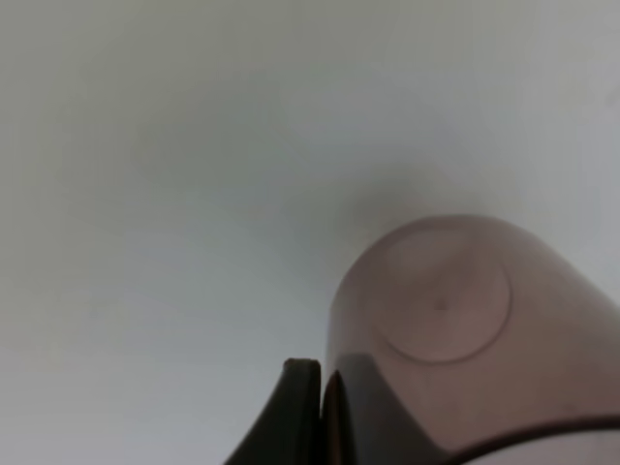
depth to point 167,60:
0.160 metres.
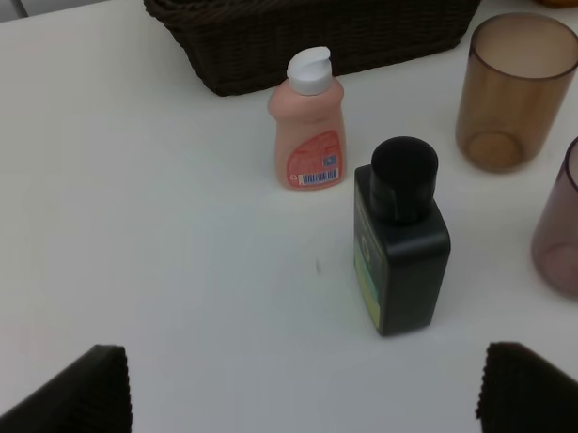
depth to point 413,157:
0.276 metres.
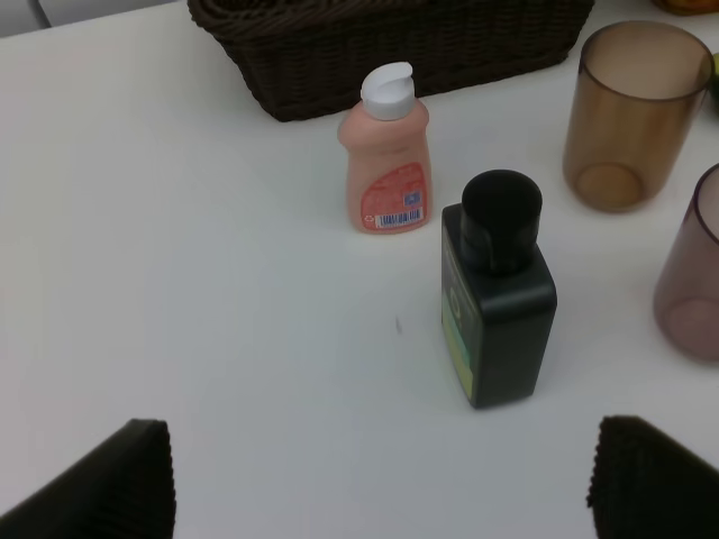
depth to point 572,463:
0.358 metres.
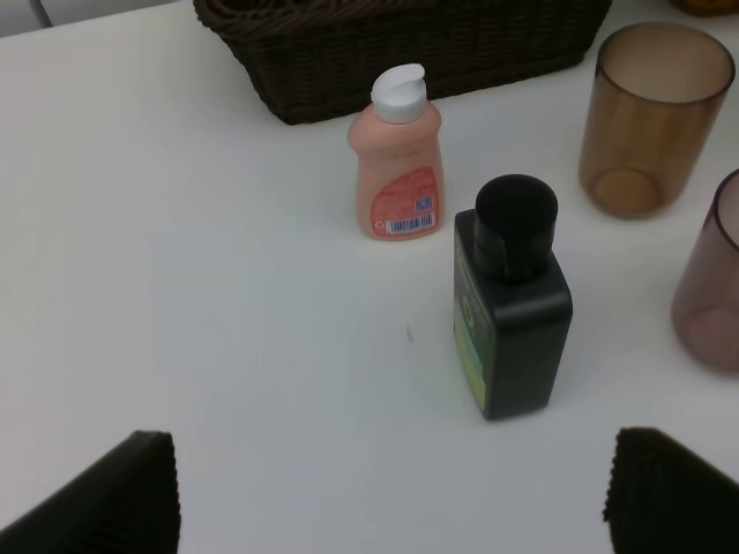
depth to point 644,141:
0.381 metres.
